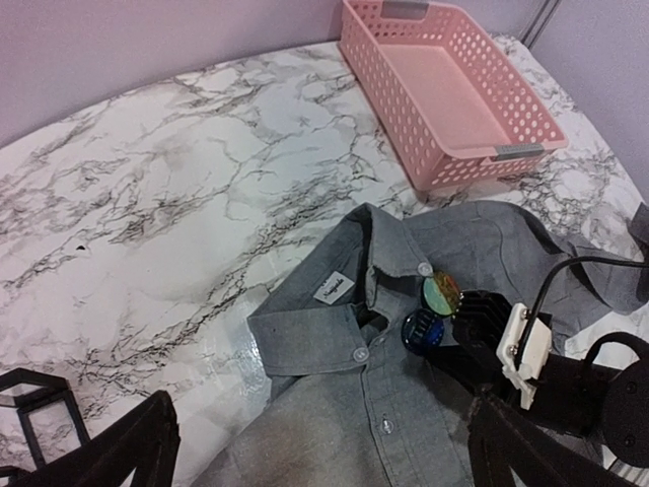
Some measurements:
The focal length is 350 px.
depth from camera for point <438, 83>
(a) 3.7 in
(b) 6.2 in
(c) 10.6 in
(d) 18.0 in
d
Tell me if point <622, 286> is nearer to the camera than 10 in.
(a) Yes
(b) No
b
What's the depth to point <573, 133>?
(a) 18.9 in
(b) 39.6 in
a
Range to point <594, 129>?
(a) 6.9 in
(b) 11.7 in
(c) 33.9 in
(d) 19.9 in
d
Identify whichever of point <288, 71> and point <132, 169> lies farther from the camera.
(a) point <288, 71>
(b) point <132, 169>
a
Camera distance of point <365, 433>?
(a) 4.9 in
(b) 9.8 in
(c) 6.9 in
b
